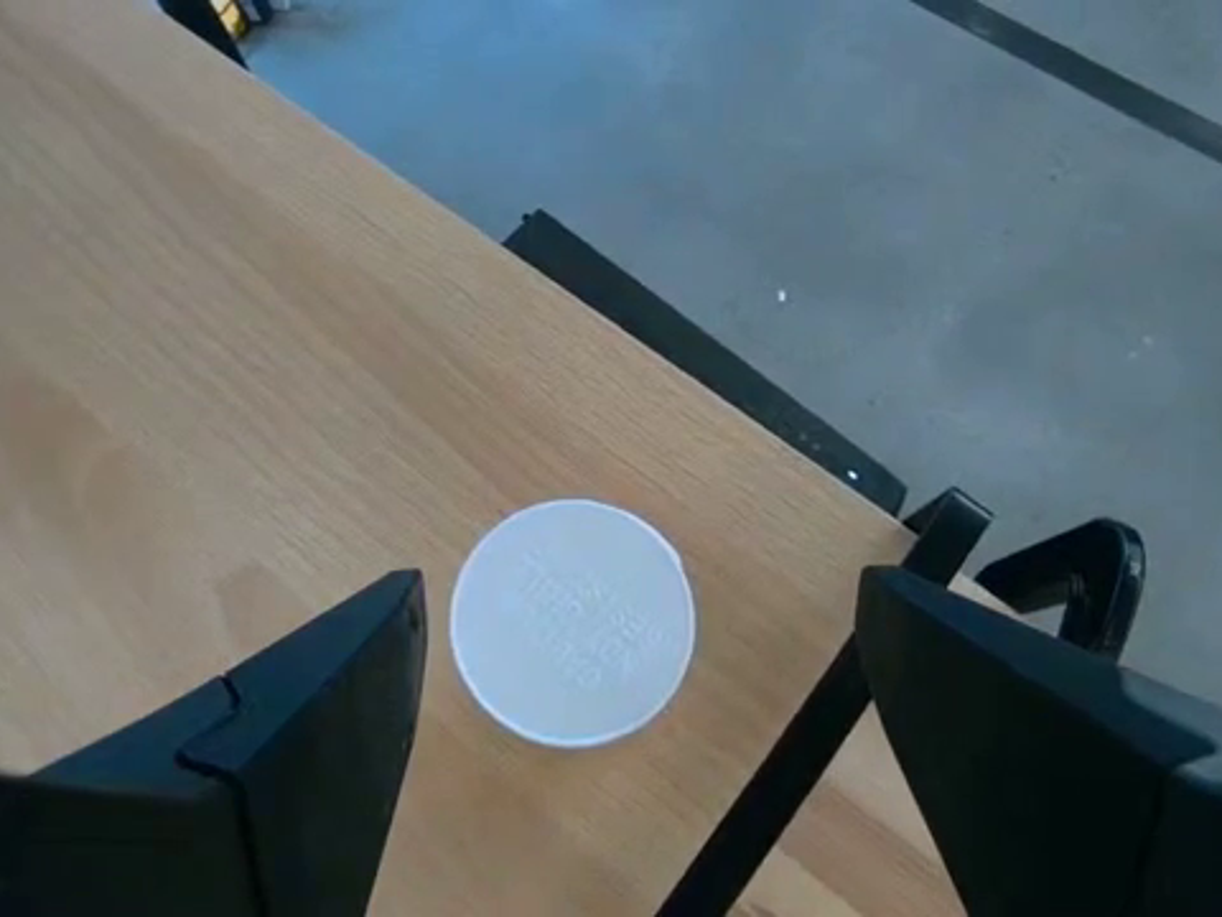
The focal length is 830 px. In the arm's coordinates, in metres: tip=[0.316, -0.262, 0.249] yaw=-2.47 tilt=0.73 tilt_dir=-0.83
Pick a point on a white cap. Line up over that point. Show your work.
White cap: pixel (571, 625)
Where the gripper would land: (648, 645)
Gap right in the picture ≈ -0.013 m
Gap up in the picture ≈ 0.004 m
Picture right, in the arm's axes = (cos(yaw), sin(yaw)) = (cos(-2.47), sin(-2.47)) = (-0.783, -0.622)
Picture up, in the arm's axes = (-sin(yaw), cos(yaw)) = (0.622, -0.783)
Move = gap right × picture right + gap up × picture up = -0.013 × (-0.783, -0.622) + 0.004 × (0.622, -0.783) = (0.013, 0.005) m
Goal = tip + move = (0.316, -0.262) + (0.013, 0.005) = (0.329, -0.257) m
Distance to move = √(0.013² + 0.005²) = 0.014 m
Lined up before the move (within 0.02 m)? 0.014 < 0.02, so yes
